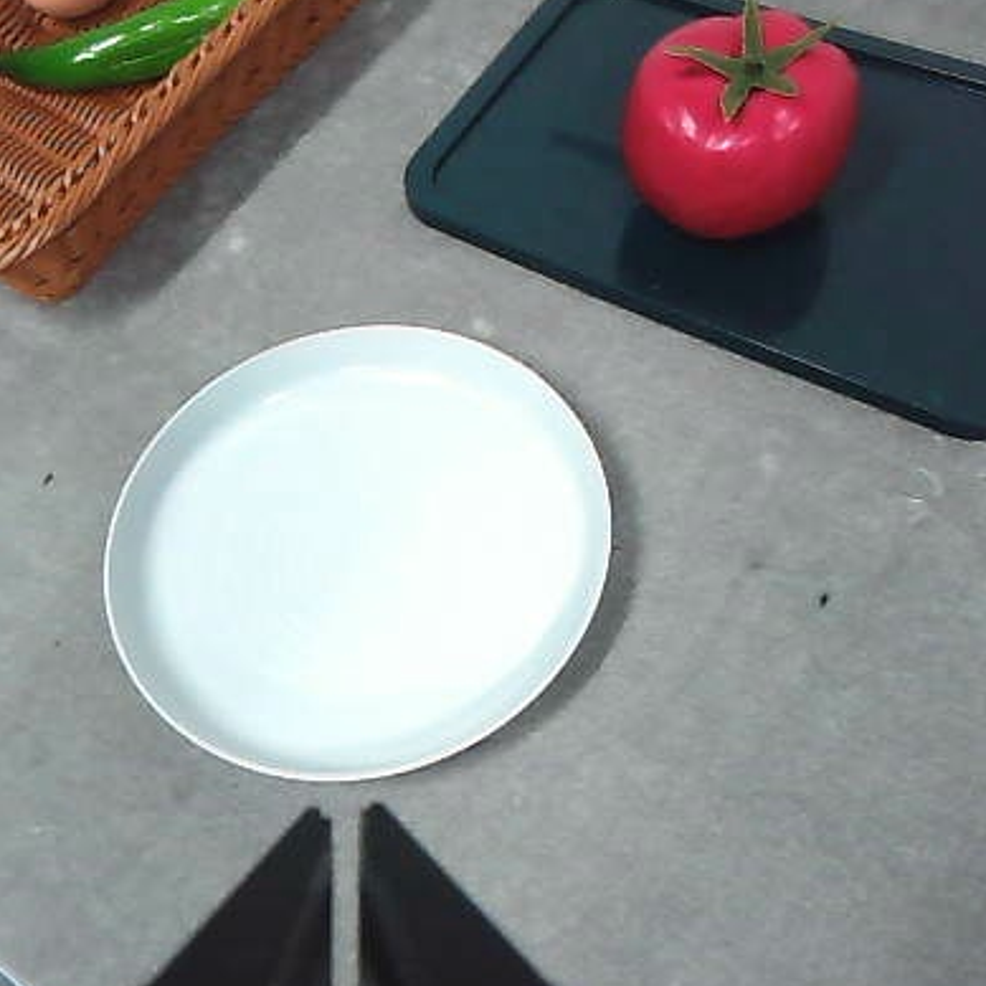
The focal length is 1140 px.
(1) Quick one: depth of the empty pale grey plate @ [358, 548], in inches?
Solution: 16.6 in
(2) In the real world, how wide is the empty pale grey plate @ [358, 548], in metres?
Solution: 0.186 m
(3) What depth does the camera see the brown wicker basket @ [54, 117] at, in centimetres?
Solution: 56.4 cm
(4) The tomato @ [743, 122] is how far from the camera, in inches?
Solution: 15.7 in
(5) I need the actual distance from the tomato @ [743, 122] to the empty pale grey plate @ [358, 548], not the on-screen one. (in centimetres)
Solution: 20.0 cm
